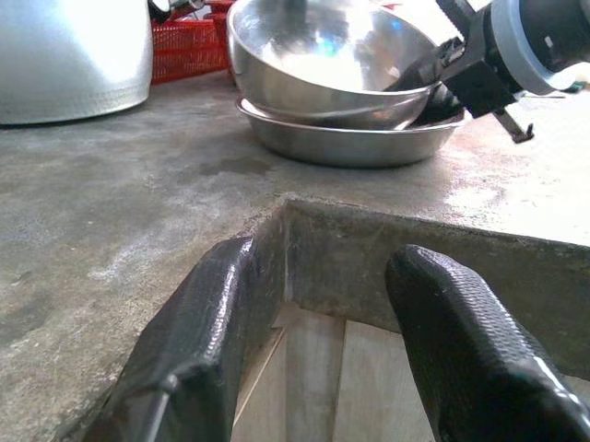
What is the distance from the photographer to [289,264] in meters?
0.218

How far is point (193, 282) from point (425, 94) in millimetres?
215

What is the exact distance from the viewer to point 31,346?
107mm

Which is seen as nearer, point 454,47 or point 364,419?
point 454,47

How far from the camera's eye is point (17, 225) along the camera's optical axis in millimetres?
171

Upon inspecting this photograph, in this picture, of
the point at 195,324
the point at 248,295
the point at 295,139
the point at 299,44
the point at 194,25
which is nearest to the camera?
the point at 195,324

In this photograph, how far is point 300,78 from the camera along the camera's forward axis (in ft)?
0.724

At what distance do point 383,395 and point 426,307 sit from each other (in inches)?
9.61

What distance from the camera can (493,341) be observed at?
58 mm

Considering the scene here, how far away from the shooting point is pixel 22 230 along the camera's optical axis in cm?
16.6

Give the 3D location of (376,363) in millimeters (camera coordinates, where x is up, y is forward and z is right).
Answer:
(-104, 267, 55)

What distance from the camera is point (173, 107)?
40.9cm

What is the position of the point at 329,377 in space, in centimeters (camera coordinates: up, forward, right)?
(-12.5, 29.4, 2.3)

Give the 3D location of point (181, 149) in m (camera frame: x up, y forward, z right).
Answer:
(0.051, 0.276, -0.088)

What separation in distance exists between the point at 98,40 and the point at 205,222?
0.792 feet

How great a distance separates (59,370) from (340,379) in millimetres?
231

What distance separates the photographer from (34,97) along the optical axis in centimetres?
30.8

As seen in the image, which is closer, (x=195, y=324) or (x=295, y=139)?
(x=195, y=324)

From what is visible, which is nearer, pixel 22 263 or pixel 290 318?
pixel 22 263

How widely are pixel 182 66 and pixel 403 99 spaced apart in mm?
470

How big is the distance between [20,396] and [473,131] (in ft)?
1.167

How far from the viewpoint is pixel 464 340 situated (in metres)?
0.061

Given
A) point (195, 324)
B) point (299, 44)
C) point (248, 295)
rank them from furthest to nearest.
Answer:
point (299, 44)
point (248, 295)
point (195, 324)
